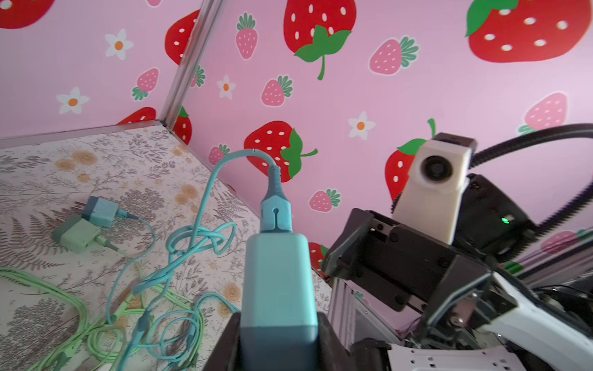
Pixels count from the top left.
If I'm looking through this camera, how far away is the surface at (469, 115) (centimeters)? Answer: About 53.1 centimeters.
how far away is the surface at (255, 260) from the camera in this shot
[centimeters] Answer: About 8.9 centimeters.
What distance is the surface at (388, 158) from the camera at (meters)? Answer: About 0.603 meters.
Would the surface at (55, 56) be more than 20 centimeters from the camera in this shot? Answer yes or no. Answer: Yes.
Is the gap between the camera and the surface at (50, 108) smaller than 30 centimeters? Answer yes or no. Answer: No.
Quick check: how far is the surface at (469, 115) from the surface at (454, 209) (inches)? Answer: About 17.3 inches.
